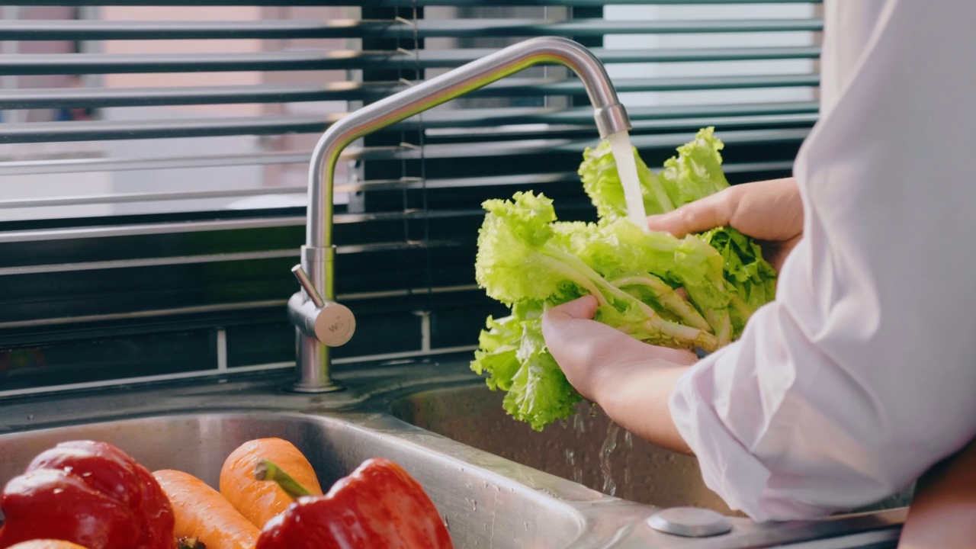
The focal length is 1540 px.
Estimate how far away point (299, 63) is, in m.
1.336
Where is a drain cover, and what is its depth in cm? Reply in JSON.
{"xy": [690, 521], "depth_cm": 87.2}
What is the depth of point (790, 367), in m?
0.764
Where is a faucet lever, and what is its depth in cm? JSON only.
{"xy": [320, 313], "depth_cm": 118.6}
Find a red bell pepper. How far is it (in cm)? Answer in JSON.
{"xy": [356, 513], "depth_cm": 80.3}
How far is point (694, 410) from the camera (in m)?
0.815
